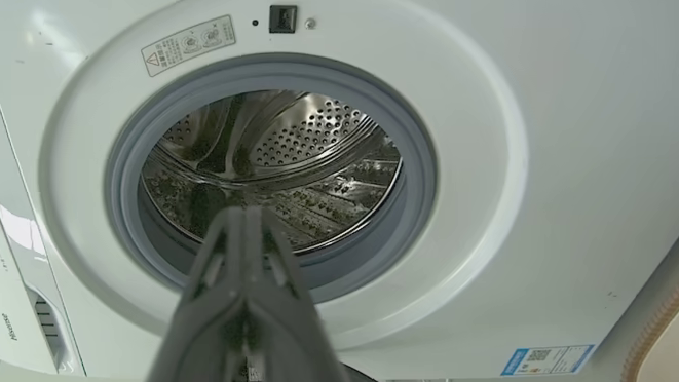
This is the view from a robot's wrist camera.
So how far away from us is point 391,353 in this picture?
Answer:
71 centimetres.
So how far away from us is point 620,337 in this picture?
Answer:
77 centimetres.
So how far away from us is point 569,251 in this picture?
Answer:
63 centimetres.
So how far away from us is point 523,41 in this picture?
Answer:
44 centimetres.
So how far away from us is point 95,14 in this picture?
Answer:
36 centimetres.
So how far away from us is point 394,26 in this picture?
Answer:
43 centimetres.
